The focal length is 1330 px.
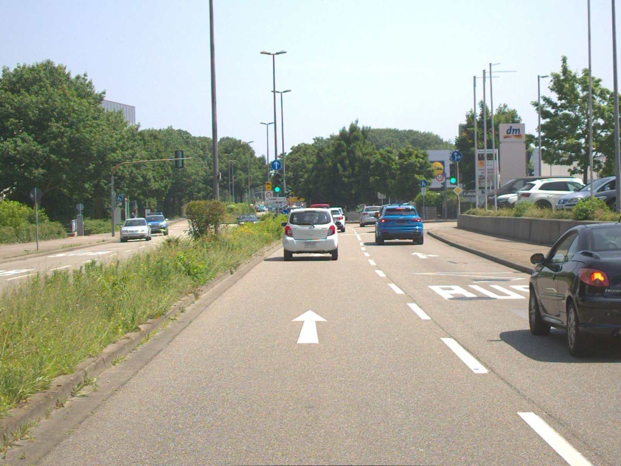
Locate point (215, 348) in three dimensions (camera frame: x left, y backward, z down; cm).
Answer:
(104, -1455, 125)

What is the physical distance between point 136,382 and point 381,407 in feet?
8.40

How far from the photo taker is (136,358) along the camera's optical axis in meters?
13.5

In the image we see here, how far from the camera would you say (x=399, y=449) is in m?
8.52

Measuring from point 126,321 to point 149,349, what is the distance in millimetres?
1188

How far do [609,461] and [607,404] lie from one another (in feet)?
7.99

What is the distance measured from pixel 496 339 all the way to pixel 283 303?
6159mm

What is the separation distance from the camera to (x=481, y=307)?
2074cm

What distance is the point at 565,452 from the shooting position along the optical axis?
332 inches

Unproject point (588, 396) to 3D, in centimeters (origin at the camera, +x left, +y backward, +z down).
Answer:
(-229, -1097, 134)

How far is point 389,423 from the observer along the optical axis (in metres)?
9.54

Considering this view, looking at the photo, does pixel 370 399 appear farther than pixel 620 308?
No

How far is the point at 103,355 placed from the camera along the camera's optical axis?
12594 millimetres

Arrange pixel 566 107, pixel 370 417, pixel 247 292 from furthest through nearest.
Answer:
1. pixel 566 107
2. pixel 247 292
3. pixel 370 417

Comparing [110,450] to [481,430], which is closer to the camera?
[110,450]

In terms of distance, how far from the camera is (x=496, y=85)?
63.9 meters

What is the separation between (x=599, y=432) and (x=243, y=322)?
919cm

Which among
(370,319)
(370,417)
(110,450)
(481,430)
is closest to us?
(110,450)

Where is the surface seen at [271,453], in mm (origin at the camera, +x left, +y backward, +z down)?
(248, -8390, 1378)

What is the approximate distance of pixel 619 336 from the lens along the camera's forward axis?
1263 centimetres

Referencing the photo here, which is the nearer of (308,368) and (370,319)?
(308,368)

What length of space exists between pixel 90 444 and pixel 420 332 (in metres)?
8.57

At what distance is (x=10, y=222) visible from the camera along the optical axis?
229 feet
